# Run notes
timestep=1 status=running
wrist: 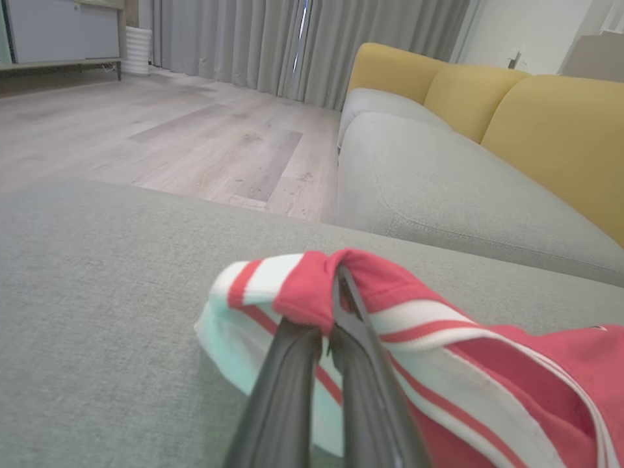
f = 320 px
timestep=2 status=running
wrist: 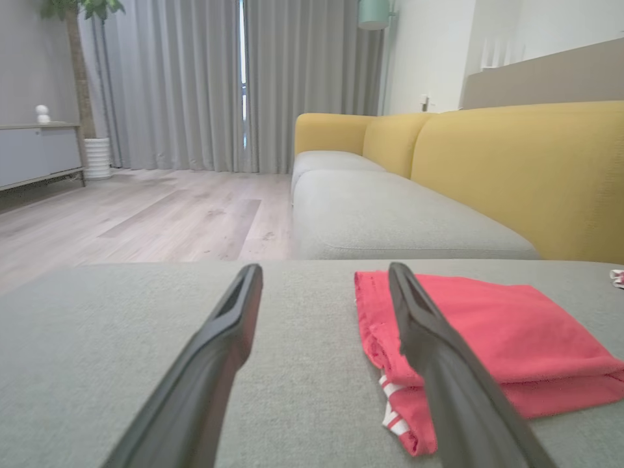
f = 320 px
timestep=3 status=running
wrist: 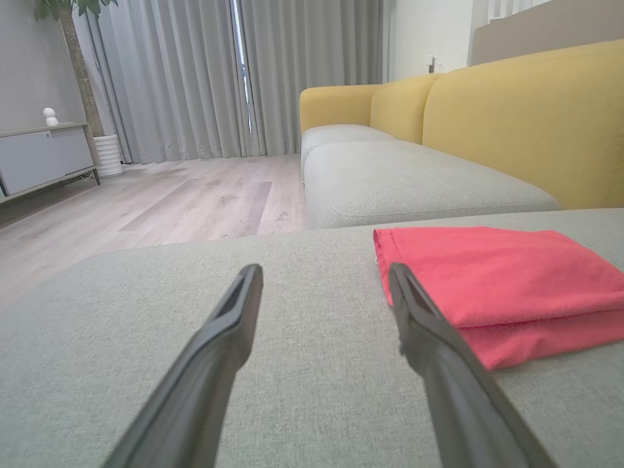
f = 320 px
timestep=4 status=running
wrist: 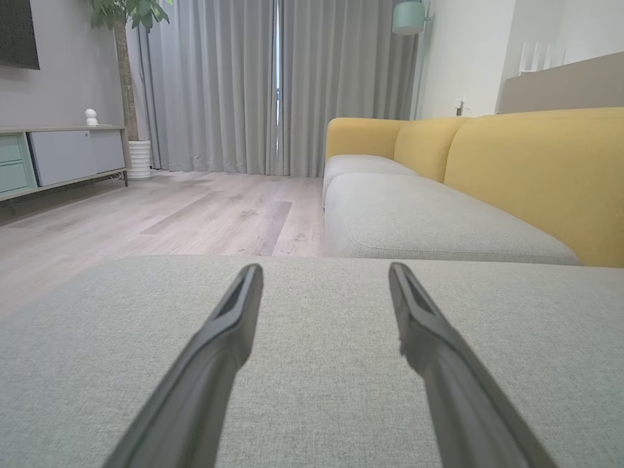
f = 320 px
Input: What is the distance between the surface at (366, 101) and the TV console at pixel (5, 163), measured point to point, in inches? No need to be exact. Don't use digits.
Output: one hundred twenty-two inches
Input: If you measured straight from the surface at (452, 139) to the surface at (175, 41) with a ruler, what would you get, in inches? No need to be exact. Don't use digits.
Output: one hundred twenty-six inches
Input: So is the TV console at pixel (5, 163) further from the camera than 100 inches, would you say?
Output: no
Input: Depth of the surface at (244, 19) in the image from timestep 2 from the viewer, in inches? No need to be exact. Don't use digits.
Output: one hundred twenty-nine inches
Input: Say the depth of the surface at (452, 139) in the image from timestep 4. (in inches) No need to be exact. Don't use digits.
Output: sixty-five inches
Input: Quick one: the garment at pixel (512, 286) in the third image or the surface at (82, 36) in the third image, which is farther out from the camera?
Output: the surface at (82, 36) in the third image
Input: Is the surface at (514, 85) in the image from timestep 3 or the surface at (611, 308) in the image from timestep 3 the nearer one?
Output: the surface at (611, 308) in the image from timestep 3
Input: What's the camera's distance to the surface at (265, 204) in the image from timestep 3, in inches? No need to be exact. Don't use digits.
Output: seventy-five inches
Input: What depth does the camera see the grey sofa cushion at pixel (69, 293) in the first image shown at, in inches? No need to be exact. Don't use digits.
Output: eight inches
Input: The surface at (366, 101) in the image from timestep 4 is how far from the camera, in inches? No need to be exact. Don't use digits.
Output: one hundred forty inches
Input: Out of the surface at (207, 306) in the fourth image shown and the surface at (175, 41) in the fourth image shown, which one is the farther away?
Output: the surface at (175, 41) in the fourth image shown
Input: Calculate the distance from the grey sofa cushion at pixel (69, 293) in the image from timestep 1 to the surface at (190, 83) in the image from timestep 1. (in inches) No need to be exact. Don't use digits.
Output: one hundred twenty-six inches
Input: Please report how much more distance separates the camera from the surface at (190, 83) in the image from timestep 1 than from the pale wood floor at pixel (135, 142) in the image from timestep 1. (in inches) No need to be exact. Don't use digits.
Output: fifty-eight inches
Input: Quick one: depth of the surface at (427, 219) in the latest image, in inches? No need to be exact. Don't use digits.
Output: thirty-one inches
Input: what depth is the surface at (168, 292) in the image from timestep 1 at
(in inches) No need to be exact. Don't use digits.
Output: eight inches
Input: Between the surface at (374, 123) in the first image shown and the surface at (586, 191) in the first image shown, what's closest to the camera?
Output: the surface at (586, 191) in the first image shown
